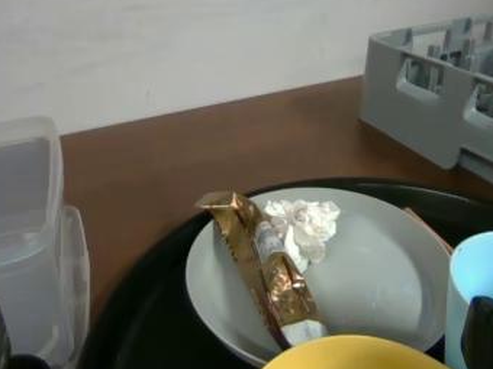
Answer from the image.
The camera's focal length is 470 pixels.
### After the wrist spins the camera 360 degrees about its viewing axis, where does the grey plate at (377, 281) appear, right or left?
right

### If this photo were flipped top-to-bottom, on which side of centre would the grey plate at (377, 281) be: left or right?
right

